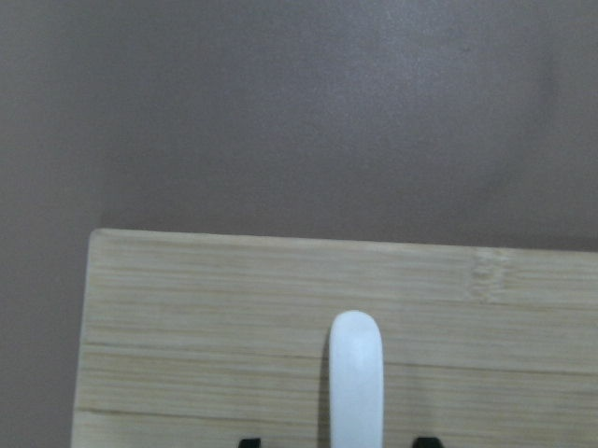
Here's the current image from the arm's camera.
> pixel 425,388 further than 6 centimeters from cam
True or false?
True
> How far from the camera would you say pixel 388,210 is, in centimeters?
16.8 centimeters
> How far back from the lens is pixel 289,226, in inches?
6.6 inches
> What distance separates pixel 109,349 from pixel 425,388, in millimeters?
109 millimeters
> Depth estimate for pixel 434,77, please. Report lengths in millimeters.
171 millimeters
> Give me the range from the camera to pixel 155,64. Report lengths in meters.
0.175 meters
